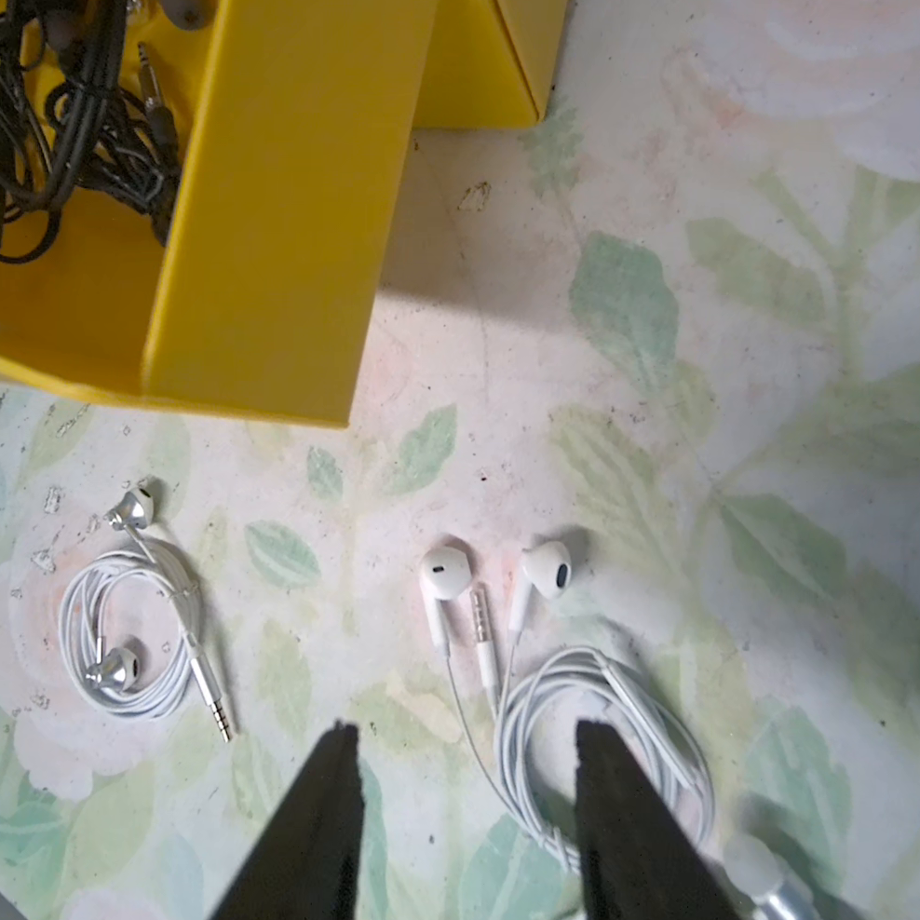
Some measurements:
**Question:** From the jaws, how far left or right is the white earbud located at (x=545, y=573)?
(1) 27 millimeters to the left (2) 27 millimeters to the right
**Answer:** 2

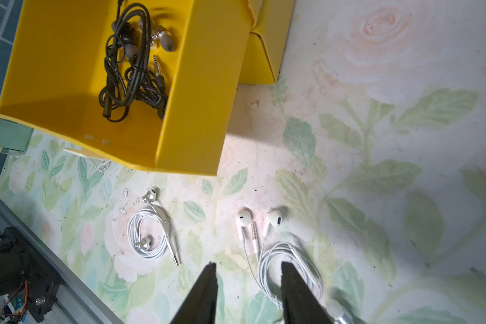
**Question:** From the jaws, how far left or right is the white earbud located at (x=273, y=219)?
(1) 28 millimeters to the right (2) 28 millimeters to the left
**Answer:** 1

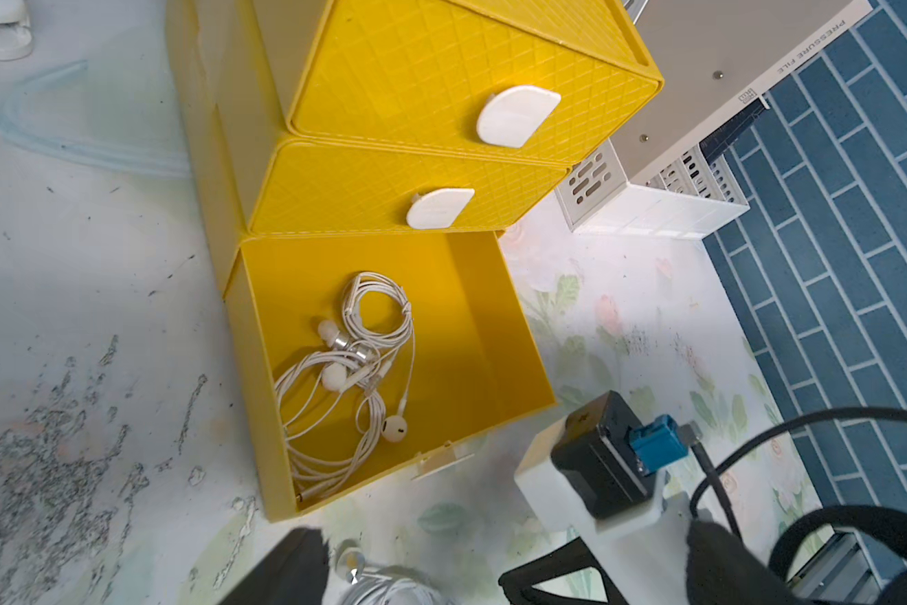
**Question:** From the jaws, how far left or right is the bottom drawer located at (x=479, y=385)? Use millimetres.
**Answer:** 19 millimeters to the left

